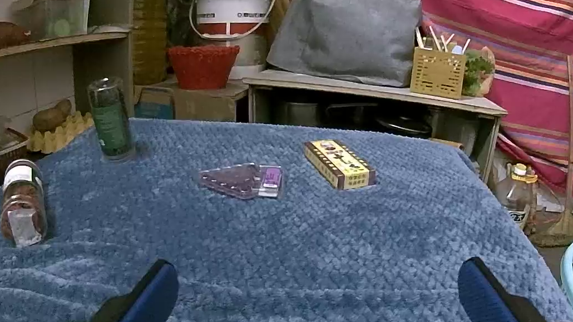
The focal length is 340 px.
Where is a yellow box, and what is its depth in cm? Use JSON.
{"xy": [339, 163], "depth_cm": 46.6}
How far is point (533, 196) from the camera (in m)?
1.208
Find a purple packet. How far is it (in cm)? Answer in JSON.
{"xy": [243, 182], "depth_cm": 42.6}
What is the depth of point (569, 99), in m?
1.170
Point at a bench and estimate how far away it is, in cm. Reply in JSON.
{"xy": [315, 296], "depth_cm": 25.2}
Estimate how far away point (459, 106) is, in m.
0.861
